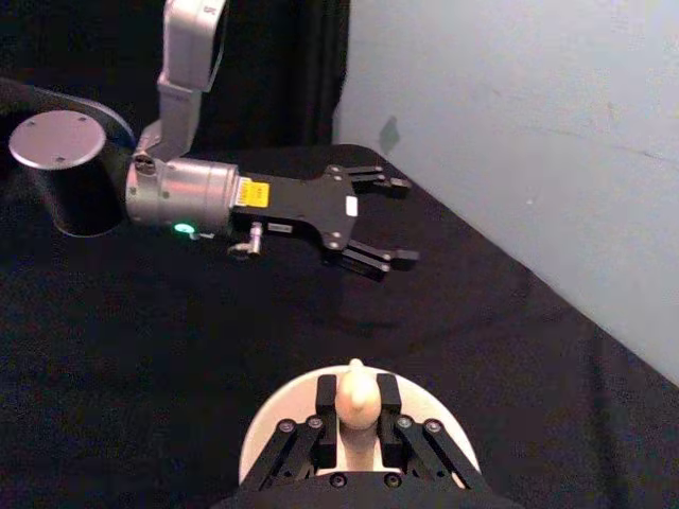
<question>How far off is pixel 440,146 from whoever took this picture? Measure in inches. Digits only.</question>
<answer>25.3</answer>
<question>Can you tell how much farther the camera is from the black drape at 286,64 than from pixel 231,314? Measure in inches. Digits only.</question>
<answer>17.3</answer>
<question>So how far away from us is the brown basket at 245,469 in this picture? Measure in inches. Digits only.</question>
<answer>not visible</answer>
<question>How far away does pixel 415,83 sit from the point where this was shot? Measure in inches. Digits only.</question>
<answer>26.4</answer>
